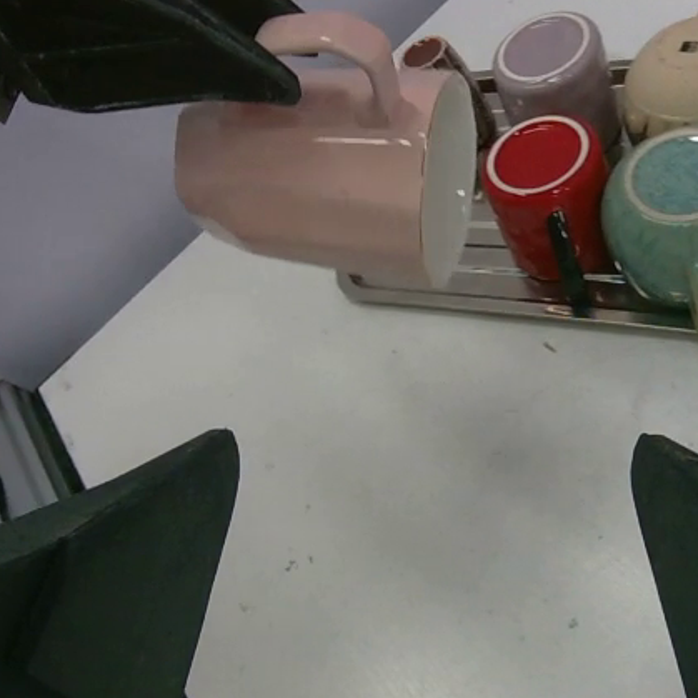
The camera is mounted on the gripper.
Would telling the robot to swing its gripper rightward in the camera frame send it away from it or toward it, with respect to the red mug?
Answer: Toward it.
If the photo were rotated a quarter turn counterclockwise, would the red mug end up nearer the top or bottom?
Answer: Top.
